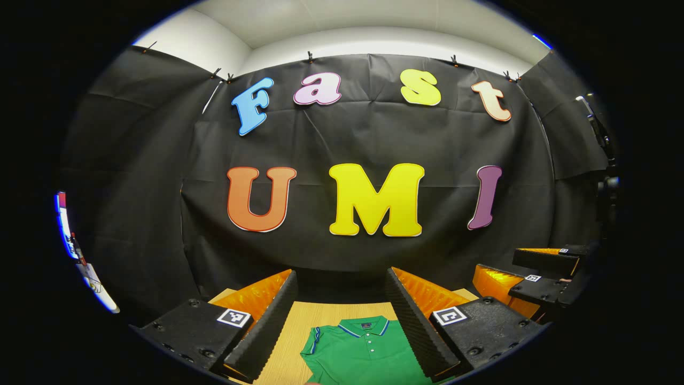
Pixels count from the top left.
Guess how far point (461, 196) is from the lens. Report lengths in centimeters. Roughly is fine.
about 55 centimeters
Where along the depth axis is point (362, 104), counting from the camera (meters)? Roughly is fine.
about 0.57 meters
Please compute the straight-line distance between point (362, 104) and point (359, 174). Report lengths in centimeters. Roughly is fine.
about 32 centimeters
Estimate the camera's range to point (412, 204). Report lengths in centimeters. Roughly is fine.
about 56 centimeters
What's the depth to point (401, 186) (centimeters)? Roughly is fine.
about 56 centimeters
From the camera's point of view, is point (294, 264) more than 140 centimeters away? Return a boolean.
false
